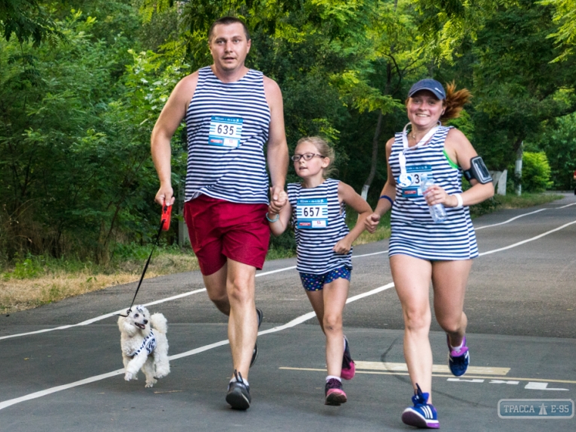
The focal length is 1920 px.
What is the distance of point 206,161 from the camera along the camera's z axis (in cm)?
1236

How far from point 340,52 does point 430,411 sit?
53937mm

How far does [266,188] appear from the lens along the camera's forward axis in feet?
41.9

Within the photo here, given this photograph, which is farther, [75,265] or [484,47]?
[484,47]

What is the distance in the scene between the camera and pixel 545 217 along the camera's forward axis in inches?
2874

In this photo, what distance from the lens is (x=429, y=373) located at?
10.8m

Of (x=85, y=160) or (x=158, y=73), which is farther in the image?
(x=158, y=73)

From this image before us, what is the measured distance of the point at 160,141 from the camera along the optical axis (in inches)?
503

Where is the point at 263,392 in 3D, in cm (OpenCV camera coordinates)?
(-16, 119, 1304)

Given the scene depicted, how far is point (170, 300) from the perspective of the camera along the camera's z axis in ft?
86.5

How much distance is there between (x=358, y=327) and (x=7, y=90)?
53.7 ft

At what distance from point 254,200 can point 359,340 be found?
6182mm

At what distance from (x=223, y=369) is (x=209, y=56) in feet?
39.7

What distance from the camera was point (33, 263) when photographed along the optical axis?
3472 cm

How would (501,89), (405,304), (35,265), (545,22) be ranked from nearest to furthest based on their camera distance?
(405,304) < (35,265) < (545,22) < (501,89)

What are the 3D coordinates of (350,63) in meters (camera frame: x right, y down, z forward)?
(2.04, -5.00, 63.28)

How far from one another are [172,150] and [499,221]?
3334cm

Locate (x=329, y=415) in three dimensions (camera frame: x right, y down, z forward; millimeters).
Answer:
(248, 1192, 11477)

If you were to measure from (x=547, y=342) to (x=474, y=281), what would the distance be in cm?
1137

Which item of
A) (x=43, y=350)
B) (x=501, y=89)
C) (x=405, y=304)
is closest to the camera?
(x=405, y=304)

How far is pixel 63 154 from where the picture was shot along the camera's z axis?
1414 inches

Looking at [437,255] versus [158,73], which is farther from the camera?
[158,73]

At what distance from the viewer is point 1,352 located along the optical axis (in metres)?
17.6
